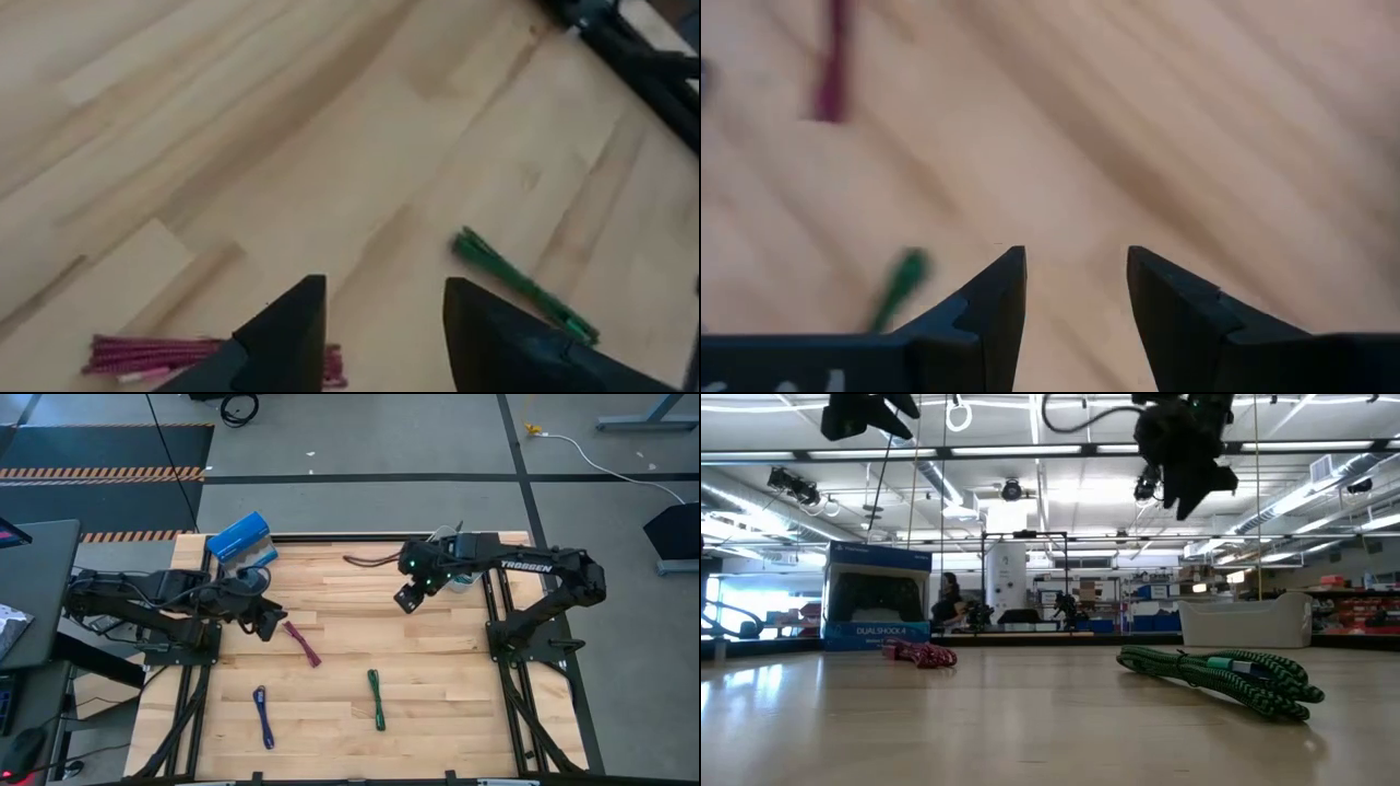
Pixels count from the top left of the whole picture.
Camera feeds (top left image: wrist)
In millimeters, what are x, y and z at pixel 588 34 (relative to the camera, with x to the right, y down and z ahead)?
(302, -205, 637)

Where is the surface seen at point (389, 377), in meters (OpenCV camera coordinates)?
(0.031, 0.139, 0.373)

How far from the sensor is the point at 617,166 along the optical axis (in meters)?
0.577

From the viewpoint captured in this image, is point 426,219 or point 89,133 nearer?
point 89,133

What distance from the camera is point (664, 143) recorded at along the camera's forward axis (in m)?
0.632

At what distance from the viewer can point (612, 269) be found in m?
0.511

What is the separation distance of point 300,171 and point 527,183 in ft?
0.801

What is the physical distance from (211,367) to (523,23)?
633 mm

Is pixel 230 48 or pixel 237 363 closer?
pixel 237 363

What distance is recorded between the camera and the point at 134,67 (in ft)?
1.269

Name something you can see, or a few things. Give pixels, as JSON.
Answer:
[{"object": "maroon cable", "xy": [158, 354]}]

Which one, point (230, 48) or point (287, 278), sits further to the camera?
point (230, 48)

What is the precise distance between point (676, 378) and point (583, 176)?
0.740 ft

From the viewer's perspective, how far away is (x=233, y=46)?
1.414 ft

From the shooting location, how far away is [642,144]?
0.614 metres

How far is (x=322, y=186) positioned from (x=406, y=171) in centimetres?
8.6

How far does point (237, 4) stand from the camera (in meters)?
0.449

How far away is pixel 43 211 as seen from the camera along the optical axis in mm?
322
